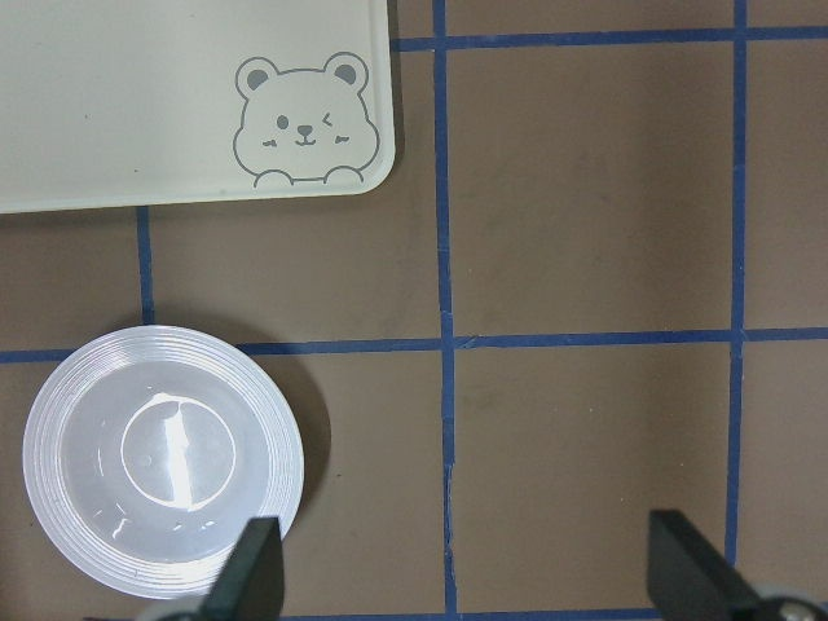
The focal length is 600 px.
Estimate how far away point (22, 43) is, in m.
0.475
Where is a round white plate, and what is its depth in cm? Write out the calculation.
Position in the image: (53, 493)
Opposite edges: (48, 537), (270, 378)
Apparent size = √((270 - 48)² + (537 - 378)²) = 273 px
Physical size ≈ 22.4 cm
Distance = focal length × physical size / apparent size = 600 × 22.4 / 273 = 49.2 cm
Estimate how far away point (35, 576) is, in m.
0.523
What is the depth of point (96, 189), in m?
0.486
